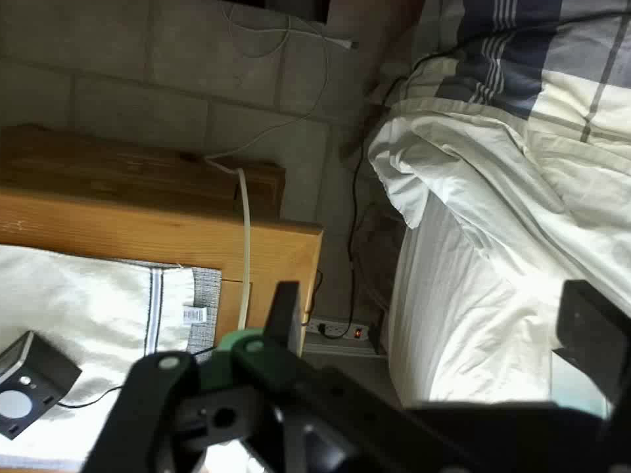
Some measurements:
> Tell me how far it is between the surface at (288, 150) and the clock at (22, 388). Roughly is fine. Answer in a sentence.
The actual distance between the surface at (288, 150) and the clock at (22, 388) is close to 0.92 m.
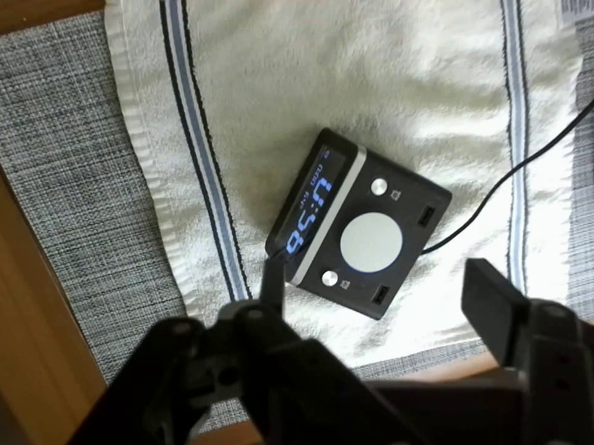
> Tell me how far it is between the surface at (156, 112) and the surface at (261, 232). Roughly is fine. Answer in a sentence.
The actual distance between the surface at (156, 112) and the surface at (261, 232) is close to 0.11 m.
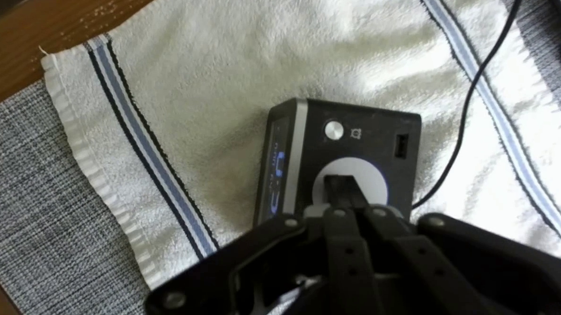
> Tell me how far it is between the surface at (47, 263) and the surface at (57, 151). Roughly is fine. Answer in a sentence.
The actual distance between the surface at (47, 263) and the surface at (57, 151) is close to 0.08 m.
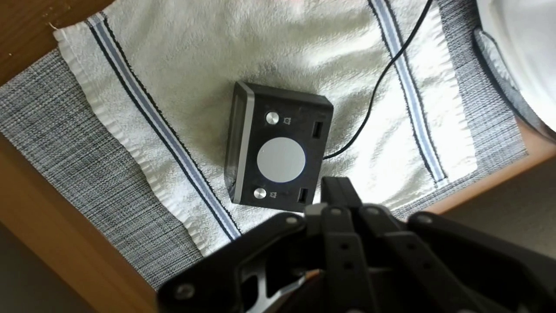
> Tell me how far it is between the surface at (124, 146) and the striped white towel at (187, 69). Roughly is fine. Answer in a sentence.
The actual distance between the surface at (124, 146) and the striped white towel at (187, 69) is close to 0.10 m.
